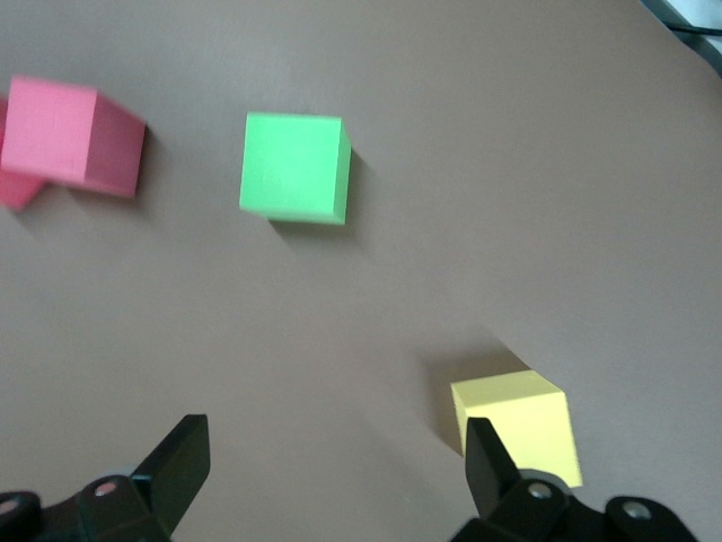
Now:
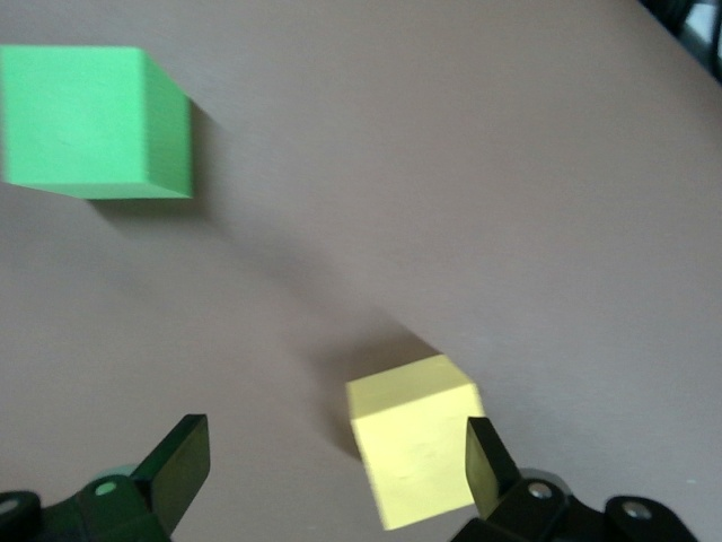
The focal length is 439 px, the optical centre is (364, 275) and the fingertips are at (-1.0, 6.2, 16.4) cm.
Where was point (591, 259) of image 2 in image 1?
[671, 305]
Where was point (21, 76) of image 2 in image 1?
[260, 135]
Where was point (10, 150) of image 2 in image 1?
[243, 185]
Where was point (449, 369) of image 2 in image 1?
[540, 381]
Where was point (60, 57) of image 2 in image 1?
[287, 123]
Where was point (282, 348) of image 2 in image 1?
[402, 350]
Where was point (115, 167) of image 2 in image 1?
[313, 203]
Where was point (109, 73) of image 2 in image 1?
[320, 137]
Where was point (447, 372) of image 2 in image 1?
[539, 382]
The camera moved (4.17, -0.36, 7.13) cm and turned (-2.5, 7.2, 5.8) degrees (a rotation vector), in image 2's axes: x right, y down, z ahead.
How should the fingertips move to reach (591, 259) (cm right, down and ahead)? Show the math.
Match in image 1: (671, 305)
Lens distortion: small
Corrected for the turn = (671, 305) rotated by (2.5, -7.2, -5.8) degrees = (595, 258)
Parallax in x = 595 - 591 = 4 px, too small to triangulate
Estimated depth: about 27.7 cm
Right of the camera: about 14.5 cm
Down from the camera: about -1.1 cm
From the fingertips = (right, down, depth) - fingertips = (14.5, -1.1, 27.7) - (-1.0, 6.2, 16.4) = (15.5, -7.3, 11.3) cm
If I closed now, would that point be between the fingertips? no
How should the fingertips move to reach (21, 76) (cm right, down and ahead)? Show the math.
Match in image 1: (260, 135)
Lens distortion: small
Corrected for the turn = (260, 135) rotated by (2.5, -7.2, -5.8) degrees = (182, 122)
Parallax in x = 182 - 21 = 161 px
Pixels from centre = 182 - 364 = -182 px
Depth = (focal length * move right - pixels from centre * move ahead) / parallax = (439 * 4.17 - (-182) * 7.13) / 161 = (1830.63 - (-1297.66)) / 161 = 3128.29 / 161 = 19.4 cm
Right of the camera: about -15.3 cm
Down from the camera: about -8.9 cm
From the fingertips = (right, down, depth) - fingertips = (-15.3, -8.9, 19.4) - (-1.0, 6.2, 16.4) = (-14.3, -15.1, 3.0) cm
If I closed now, would that point be between the fingertips? no
